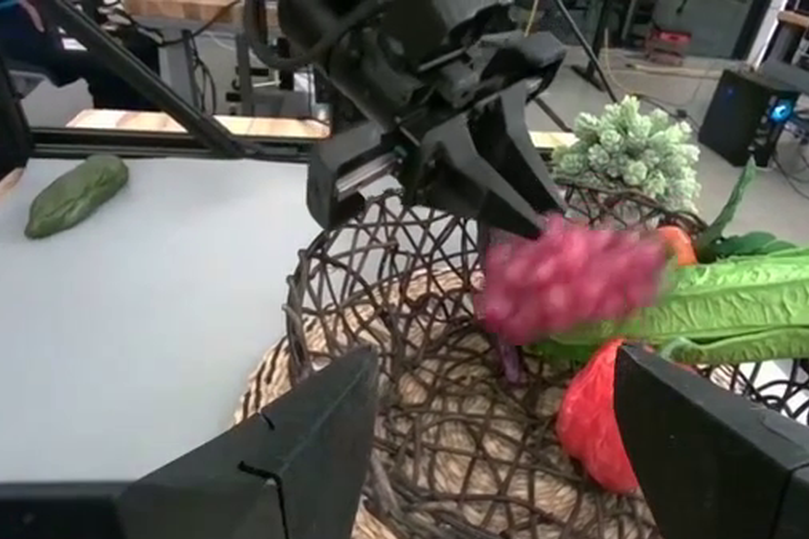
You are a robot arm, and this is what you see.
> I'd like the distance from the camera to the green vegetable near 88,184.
49.2 centimetres
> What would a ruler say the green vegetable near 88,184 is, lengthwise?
11.6 centimetres
